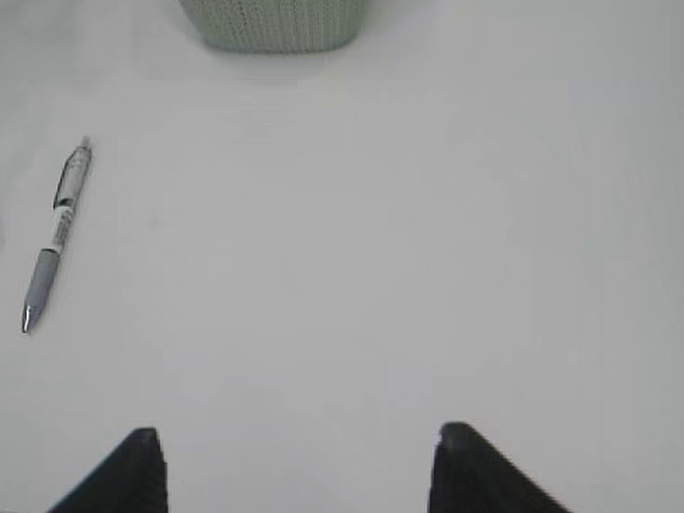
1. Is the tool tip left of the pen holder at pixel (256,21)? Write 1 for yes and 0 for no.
0
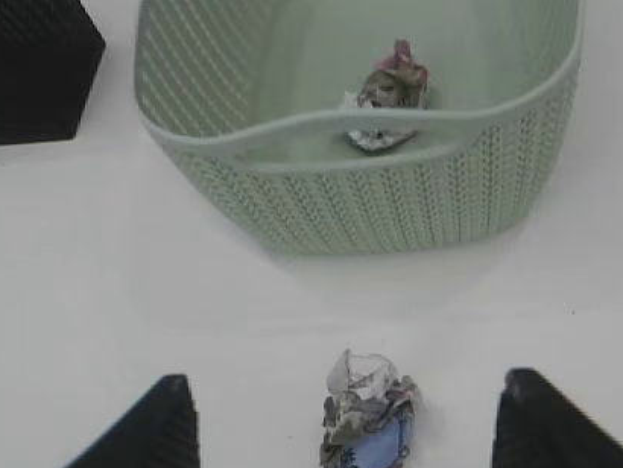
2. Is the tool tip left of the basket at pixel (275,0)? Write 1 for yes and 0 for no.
0
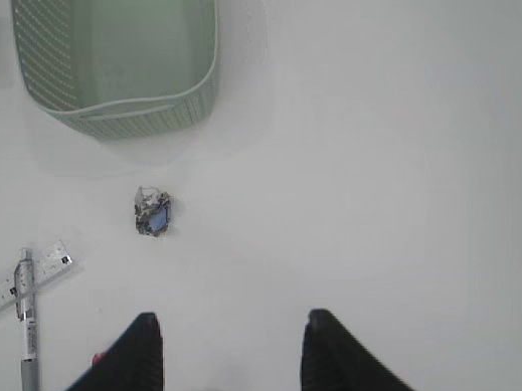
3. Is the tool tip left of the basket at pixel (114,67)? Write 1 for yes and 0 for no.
0
